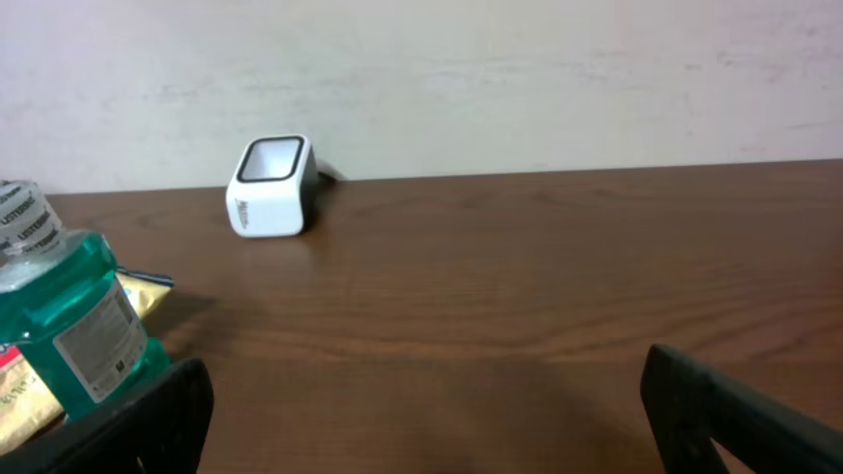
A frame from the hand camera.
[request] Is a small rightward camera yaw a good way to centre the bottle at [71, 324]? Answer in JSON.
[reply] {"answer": "no"}
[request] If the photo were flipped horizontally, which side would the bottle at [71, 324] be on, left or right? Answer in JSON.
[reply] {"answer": "right"}
